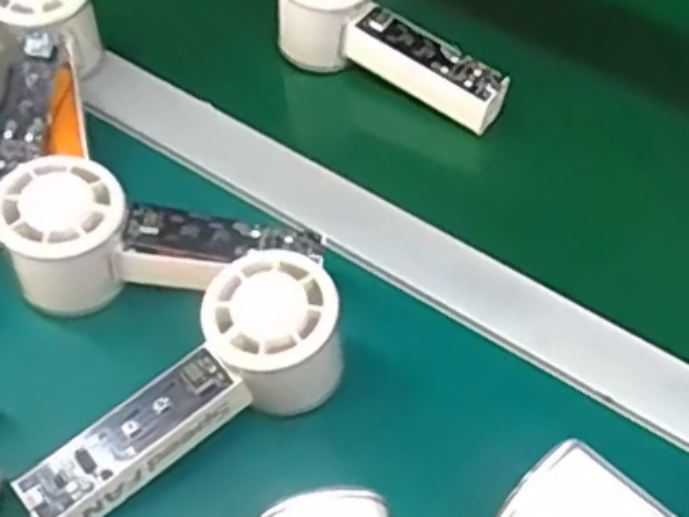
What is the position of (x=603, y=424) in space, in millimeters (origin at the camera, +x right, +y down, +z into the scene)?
(121, 78, 420)

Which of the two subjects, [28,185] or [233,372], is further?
[28,185]

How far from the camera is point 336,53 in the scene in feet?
1.831

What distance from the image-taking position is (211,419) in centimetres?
39.7

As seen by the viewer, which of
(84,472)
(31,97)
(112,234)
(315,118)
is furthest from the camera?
(315,118)

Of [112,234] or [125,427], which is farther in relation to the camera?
[112,234]

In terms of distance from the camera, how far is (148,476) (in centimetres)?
39.2

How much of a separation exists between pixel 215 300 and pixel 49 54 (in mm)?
186

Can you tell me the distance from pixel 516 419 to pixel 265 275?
13.8 cm

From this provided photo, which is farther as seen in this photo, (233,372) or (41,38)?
(41,38)

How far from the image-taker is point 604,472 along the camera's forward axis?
13.68 inches

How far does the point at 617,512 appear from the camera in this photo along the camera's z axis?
0.340 m

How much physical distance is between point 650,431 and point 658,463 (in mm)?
16

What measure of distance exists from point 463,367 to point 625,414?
0.080 m

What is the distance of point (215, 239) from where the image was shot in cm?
43.9

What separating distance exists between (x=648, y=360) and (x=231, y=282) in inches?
8.22

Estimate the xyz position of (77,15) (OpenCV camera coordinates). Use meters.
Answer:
(-0.149, -0.136, 0.525)

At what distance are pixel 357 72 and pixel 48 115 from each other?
0.193m

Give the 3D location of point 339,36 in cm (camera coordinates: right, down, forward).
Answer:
(-0.3, -13.2, 54.5)

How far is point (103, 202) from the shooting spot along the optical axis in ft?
1.413

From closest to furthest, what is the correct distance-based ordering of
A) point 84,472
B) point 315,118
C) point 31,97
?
point 84,472 → point 31,97 → point 315,118

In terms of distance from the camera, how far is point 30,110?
48.0cm

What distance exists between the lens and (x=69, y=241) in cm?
41.3
